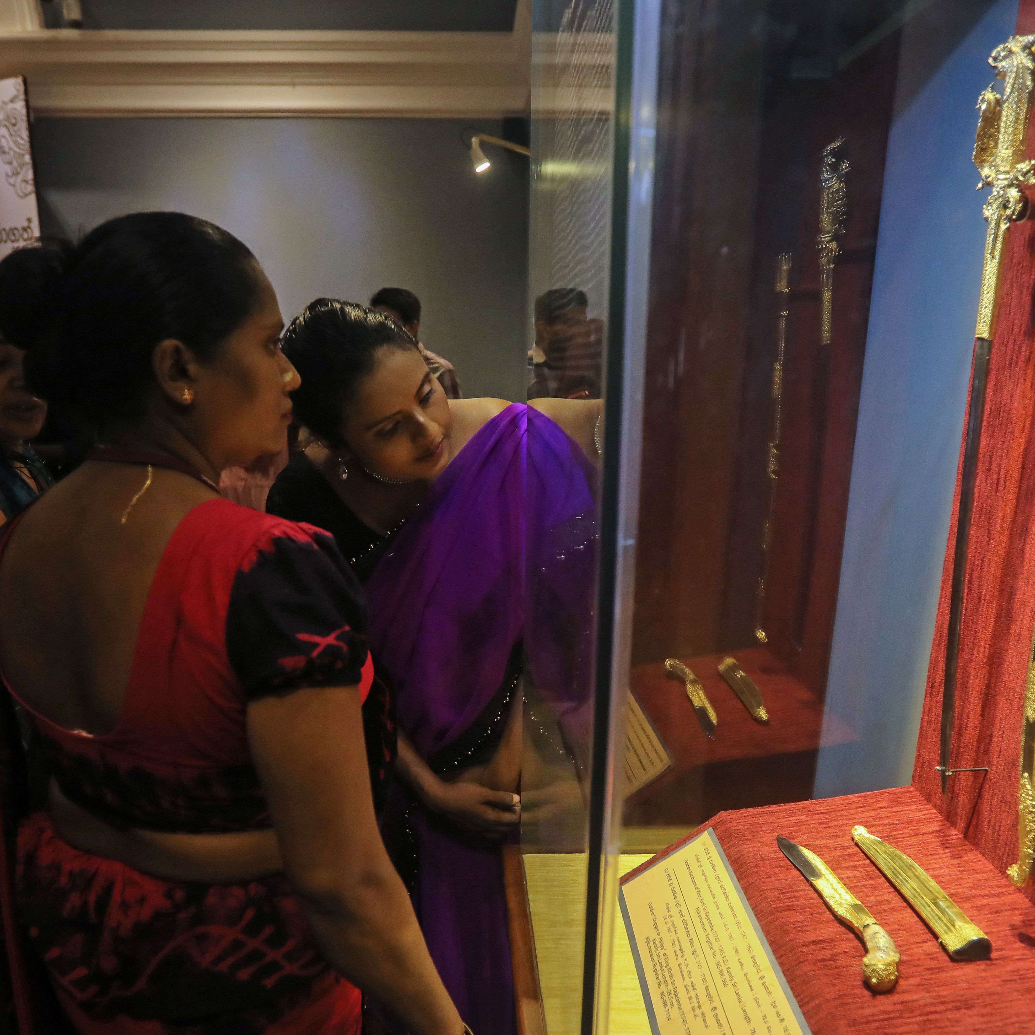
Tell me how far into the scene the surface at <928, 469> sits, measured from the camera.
46.3 inches

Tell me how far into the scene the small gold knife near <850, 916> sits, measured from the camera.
35.8 inches

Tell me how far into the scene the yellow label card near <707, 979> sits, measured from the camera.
35.5 inches

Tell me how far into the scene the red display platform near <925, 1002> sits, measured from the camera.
32.2 inches

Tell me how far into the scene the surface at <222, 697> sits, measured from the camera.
30.1 inches

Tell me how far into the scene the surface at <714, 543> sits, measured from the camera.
48.1 inches

